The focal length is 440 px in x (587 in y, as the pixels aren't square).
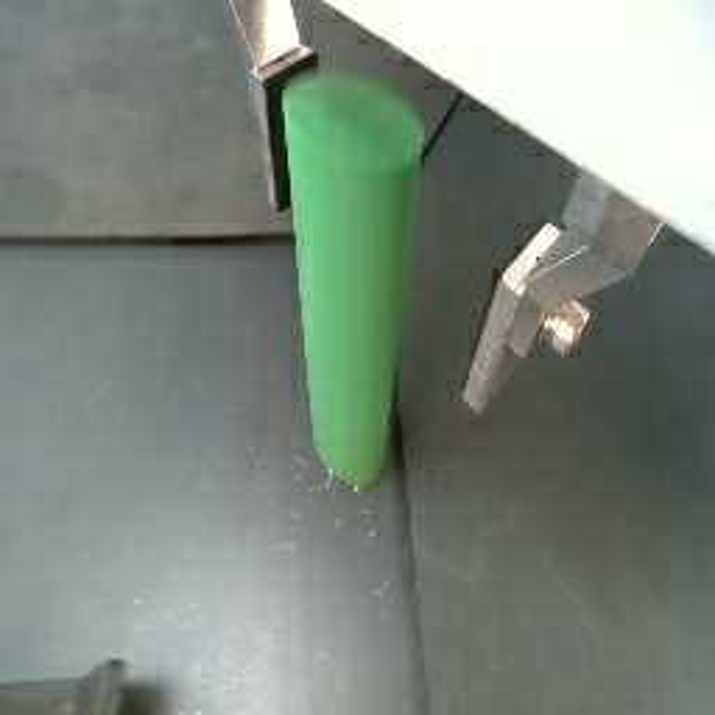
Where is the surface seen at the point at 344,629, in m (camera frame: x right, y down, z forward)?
(-0.002, 0.093, 0.201)

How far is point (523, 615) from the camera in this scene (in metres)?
0.163

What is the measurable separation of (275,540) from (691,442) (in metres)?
0.175

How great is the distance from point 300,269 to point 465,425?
0.101m

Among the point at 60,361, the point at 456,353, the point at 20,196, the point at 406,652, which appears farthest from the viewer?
the point at 20,196

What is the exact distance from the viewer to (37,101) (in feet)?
0.939

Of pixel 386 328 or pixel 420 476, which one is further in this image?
pixel 420 476

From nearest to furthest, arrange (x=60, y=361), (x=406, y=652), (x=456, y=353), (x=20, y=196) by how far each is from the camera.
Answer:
(x=406, y=652)
(x=456, y=353)
(x=60, y=361)
(x=20, y=196)

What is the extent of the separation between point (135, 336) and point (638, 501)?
10.61 inches

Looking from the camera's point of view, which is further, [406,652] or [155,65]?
[155,65]

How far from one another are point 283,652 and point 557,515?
0.126 meters

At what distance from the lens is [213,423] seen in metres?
0.248

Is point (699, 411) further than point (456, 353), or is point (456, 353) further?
point (456, 353)

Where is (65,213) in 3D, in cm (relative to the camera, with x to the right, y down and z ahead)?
(-19.6, -7.6, 29.9)

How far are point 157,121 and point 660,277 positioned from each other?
292 mm

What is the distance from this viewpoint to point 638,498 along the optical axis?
0.149 metres

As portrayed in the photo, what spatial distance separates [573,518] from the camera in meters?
0.161

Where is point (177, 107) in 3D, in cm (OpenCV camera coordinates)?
(-11.4, -12.6, 28.8)

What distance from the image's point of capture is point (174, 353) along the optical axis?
269 millimetres

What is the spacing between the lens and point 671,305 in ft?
0.523

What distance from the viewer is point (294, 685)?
19.1 centimetres

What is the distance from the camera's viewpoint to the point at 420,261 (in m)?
0.265

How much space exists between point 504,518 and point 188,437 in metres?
0.168
